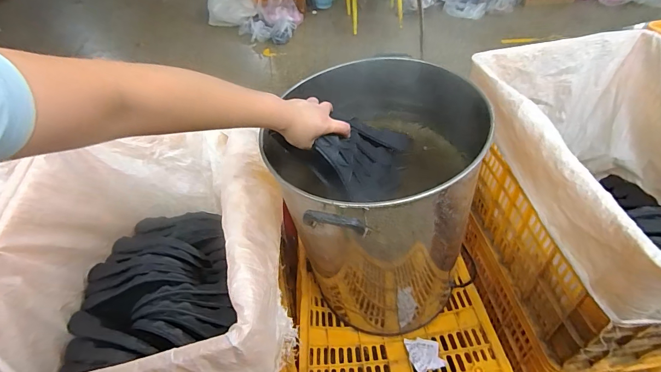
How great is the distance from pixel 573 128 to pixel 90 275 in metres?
1.348

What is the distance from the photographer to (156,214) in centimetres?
100.3

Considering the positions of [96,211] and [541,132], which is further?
[96,211]

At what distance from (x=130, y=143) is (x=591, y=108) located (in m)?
1.274

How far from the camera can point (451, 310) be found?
0.879m

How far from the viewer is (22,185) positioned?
0.708m

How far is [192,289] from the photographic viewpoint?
718mm

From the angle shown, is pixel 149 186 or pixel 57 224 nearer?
pixel 57 224

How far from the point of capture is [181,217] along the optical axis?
991 millimetres

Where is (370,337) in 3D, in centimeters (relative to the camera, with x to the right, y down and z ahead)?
(10.1, 38.1, 86.5)

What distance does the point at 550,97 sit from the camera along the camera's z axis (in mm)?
956

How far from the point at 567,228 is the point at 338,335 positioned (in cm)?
56.0

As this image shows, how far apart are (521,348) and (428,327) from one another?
26.9 centimetres

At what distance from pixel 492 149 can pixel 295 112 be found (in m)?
0.590

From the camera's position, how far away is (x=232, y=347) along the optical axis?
1.444 feet

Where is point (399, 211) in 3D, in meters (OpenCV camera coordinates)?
(0.094, 0.035, 0.473)

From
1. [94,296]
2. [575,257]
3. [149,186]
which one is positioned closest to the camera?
[575,257]

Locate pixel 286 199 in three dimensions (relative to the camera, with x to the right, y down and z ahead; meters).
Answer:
(-0.096, 0.031, 0.758)

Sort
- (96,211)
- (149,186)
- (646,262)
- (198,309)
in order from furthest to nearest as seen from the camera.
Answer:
(149,186)
(96,211)
(198,309)
(646,262)

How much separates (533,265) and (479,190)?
0.285 m

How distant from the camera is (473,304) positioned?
0.873 m

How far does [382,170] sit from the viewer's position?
64.9 cm

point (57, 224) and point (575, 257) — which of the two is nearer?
point (575, 257)
